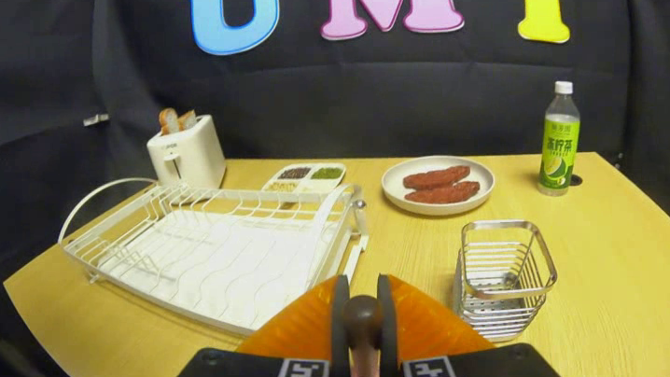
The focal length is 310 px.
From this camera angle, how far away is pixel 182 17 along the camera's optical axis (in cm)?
67.9

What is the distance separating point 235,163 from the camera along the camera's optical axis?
79.9cm

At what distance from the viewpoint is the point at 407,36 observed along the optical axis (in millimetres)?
600

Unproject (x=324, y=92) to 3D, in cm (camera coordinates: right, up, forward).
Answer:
(-3.0, 26.6, 71.1)

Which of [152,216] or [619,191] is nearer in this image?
[619,191]

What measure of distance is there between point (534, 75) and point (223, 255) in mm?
795

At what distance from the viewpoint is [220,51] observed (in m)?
0.712

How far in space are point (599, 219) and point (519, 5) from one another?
0.595 m

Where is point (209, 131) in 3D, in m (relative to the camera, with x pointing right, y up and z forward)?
(-0.289, 0.142, 0.644)

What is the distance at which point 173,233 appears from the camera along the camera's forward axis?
1.609ft

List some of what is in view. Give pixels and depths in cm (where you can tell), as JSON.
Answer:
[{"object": "spoon", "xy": [363, 319]}, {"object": "orange plate", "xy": [435, 328]}, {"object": "small divided dish", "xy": [308, 176], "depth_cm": 62.2}, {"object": "wooden table", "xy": [629, 293]}, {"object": "green bottle", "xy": [559, 142], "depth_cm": 37.9}, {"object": "white toaster", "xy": [188, 151], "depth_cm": 55.2}]

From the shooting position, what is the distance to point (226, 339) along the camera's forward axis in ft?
0.930

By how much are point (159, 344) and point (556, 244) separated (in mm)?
517

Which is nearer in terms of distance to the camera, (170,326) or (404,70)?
(170,326)

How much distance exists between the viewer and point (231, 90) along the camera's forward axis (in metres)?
0.765

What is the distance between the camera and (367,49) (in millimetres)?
635

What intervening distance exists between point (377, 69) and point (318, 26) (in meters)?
0.188

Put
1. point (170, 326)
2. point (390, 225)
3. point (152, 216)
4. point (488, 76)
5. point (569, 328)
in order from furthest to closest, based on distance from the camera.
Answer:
point (488, 76) > point (152, 216) > point (390, 225) > point (170, 326) > point (569, 328)
